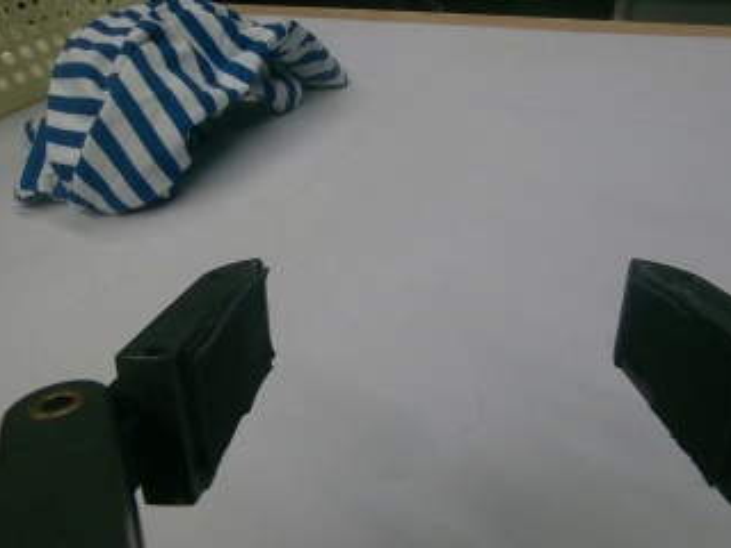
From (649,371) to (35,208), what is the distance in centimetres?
33.9

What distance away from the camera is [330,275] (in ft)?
0.731

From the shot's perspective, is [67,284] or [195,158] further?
[195,158]

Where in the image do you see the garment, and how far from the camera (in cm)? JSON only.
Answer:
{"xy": [151, 103], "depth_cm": 27.0}

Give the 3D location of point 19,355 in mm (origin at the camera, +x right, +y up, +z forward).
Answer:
(-144, -34, 218)

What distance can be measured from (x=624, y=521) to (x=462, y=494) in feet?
0.143

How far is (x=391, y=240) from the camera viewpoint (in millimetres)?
233

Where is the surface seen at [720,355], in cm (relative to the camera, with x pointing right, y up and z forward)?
(5.2, -1.2, 6.8)

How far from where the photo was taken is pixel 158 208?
0.288 metres

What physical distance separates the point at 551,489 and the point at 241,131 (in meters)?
0.300

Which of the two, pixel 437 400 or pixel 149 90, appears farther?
pixel 149 90

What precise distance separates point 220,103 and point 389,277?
152 millimetres

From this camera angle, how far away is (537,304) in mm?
189

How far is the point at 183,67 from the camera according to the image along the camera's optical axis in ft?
0.945

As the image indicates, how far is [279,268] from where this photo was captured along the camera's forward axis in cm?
23.2

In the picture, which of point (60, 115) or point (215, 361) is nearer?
point (215, 361)

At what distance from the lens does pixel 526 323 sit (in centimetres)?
18.3

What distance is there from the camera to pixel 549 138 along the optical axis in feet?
0.926
